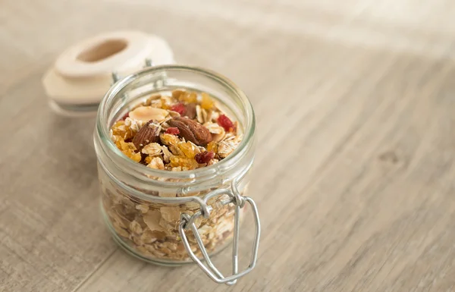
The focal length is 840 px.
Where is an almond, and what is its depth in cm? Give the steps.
Pixel: (191, 130)
Endpoints: (169, 120), (211, 140)
Span in the image = √((211 - 169)² + (140 - 120)²) = 47 px
Real span ≈ 2.4 cm
Distance from the camera = focal length · real span / span in the image = 840 · 2.4 / 47 = 42.9 cm
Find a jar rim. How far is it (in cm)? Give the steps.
Pixel: (167, 174)
Endpoints: (96, 122), (254, 124)
Span in the image = √((254 - 96)² + (124 - 122)²) = 158 px
Real span ≈ 8.0 cm
Distance from the camera = focal length · real span / span in the image = 840 · 8.0 / 158 = 42.5 cm
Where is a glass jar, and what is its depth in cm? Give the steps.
Pixel: (176, 196)
Endpoints: (156, 67), (215, 281)
Span in the image = √((215 - 156)² + (281 - 67)²) = 222 px
Real span ≈ 11.4 cm
Distance from the camera = focal length · real span / span in the image = 840 · 11.4 / 222 = 43.1 cm
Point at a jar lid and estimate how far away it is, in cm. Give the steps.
Pixel: (100, 68)
Endpoints: (48, 95), (161, 38)
Span in the image = √((161 - 48)² + (95 - 38)²) = 127 px
Real span ≈ 7.7 cm
Distance from the camera = focal length · real span / span in the image = 840 · 7.7 / 127 = 50.9 cm
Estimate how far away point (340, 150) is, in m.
0.518
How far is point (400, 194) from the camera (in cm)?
49.6
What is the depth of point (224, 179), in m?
0.421
